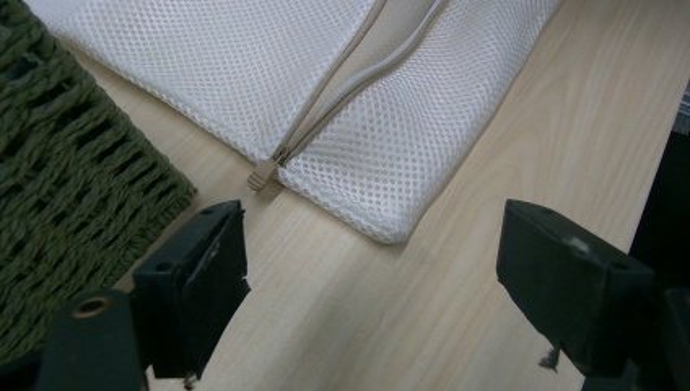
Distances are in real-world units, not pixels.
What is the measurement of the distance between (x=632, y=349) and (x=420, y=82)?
0.554 feet

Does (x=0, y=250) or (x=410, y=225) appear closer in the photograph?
(x=0, y=250)

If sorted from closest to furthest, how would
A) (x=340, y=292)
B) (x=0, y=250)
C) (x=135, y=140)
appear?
(x=0, y=250), (x=135, y=140), (x=340, y=292)

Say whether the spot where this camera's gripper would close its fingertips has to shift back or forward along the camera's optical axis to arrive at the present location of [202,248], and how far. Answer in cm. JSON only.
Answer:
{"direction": "back", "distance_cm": 3.8}

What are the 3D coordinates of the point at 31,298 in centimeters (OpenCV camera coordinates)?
(-11.4, 3.7, 12.7)

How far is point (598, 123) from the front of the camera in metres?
0.20

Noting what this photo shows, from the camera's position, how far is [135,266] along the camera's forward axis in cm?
16.5

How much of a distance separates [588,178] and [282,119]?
16.7cm

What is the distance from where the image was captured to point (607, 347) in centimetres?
6.5

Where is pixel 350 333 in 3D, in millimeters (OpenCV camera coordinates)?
(2, 60, 153)

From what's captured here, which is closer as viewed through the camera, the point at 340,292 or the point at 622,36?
the point at 340,292

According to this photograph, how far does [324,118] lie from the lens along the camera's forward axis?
0.626ft

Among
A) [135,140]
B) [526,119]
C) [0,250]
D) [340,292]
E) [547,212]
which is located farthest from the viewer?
[526,119]

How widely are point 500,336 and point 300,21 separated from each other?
21.1cm

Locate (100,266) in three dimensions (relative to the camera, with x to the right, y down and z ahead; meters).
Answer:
(-0.103, 0.030, 0.147)

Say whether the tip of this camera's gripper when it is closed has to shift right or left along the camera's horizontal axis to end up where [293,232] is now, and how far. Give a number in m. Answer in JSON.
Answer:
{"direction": "left", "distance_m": 0.035}

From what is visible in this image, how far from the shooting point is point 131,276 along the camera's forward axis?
163 mm

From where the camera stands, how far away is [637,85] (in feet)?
0.70

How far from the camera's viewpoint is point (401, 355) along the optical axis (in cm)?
14.9

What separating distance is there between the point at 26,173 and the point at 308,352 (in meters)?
0.12

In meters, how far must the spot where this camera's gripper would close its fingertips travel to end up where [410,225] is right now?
0.06

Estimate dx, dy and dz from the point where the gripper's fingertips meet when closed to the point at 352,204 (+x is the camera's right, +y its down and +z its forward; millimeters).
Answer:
(-6, -3, 63)

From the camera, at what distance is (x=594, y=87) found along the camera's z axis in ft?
0.69

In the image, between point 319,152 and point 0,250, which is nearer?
point 0,250

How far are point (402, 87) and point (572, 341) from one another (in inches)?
6.31

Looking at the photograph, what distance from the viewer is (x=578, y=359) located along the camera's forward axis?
6.8cm
